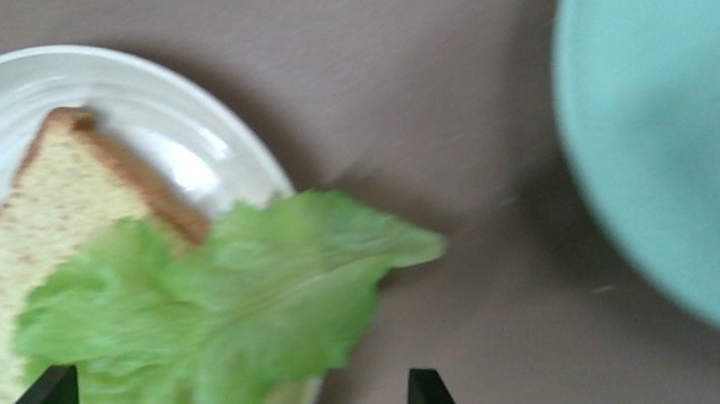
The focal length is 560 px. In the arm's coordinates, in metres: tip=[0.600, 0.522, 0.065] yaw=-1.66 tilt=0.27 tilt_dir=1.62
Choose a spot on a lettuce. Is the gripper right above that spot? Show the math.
Lettuce: at (181, 342)
Going straight down, the gripper lands at: (267, 352)
Gap right in the image ~ -0.036 m
Gap up in the image ~ -0.005 m
Image right, in the arm's axes = (cos(yaw), sin(yaw)) = (cos(-1.66), sin(-1.66)) = (-0.089, -0.996)
Image up, in the arm's axes = (-sin(yaw), cos(yaw)) = (0.996, -0.089)
Move = gap right * image right + gap up * image up = -0.036 * (-0.089, -0.996) + (-0.005) * (0.996, -0.089) = (-0.002, 0.036) m
New position = tip + move = (0.600, 0.522) + (-0.002, 0.036) = (0.598, 0.558) m
Distance to move = sqrt((-0.002)**2 + 0.036**2) = 0.036 m
Lined up (within 0.02 m)? 0.036 >= 0.02, so no
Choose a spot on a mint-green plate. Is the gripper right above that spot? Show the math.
Mint-green plate: at (651, 23)
Going straight down, the gripper lands at: (267, 352)
Gap right in the image ~ 0.118 m
Gap up in the image ~ 0.105 m
Image right, in the arm's axes = (cos(yaw), sin(yaw)) = (cos(-1.66), sin(-1.66)) = (-0.089, -0.996)
Image up, in the arm's axes = (-sin(yaw), cos(yaw)) = (0.996, -0.089)
Move = gap right * image right + gap up * image up = 0.118 * (-0.089, -0.996) + 0.105 * (0.996, -0.089) = (0.094, -0.127) m
New position = tip + move = (0.600, 0.522) + (0.094, -0.127) = (0.694, 0.395) m
Distance to move = sqrt(0.094**2 + (-0.127)**2) = 0.158 m
Lined up (within 0.02 m)? 0.158 >= 0.02, so no
